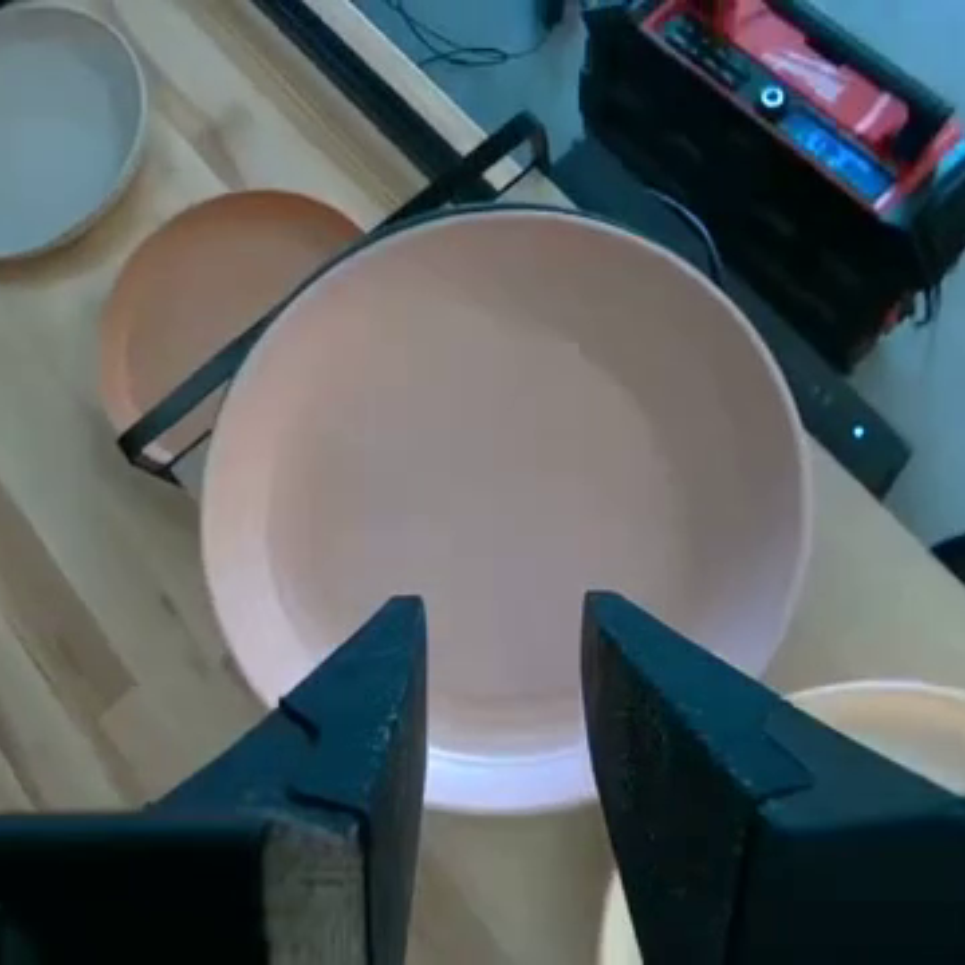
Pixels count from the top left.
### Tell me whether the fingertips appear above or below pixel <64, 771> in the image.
Above.

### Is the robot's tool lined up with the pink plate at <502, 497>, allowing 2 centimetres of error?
No.

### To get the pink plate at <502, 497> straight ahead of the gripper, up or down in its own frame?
Down.

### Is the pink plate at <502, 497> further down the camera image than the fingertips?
No.

